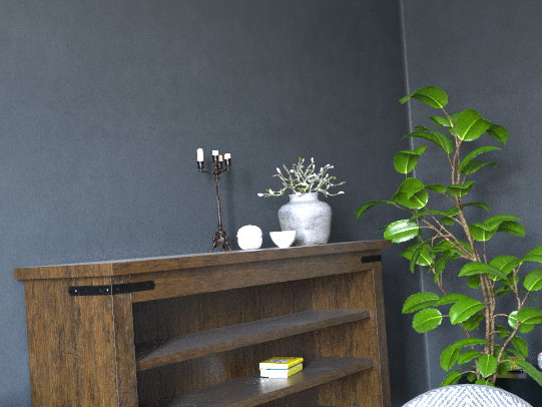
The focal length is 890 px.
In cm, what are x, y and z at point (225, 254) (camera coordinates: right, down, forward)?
(-16, 18, 316)

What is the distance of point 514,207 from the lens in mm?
5303

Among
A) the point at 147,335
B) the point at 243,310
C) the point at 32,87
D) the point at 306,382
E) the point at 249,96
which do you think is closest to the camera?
the point at 32,87

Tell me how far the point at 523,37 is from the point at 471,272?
1.82 m

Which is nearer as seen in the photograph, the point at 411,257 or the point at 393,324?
the point at 411,257

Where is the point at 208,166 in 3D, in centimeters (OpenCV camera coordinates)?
(-27, -16, 390)

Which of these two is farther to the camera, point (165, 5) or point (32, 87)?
point (165, 5)

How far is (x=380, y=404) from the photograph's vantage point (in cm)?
417

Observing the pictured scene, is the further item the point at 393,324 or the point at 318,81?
the point at 393,324

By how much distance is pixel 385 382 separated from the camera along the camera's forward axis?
4.20 metres

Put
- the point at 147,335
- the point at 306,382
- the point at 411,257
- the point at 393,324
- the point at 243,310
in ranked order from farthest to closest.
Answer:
the point at 393,324, the point at 411,257, the point at 243,310, the point at 306,382, the point at 147,335

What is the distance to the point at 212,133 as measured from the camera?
394 cm

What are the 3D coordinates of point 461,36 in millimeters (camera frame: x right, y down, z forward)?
(1153, -1013, 5477)

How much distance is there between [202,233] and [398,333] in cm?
193

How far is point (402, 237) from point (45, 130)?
6.79ft

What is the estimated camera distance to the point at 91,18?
132 inches

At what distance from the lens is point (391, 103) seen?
548 centimetres

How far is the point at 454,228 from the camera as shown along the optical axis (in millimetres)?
5506

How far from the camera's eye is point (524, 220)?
5269 mm

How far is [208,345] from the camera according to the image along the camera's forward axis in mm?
3167

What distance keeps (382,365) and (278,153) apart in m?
1.13

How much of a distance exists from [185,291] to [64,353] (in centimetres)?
46

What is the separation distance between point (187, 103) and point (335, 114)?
129cm
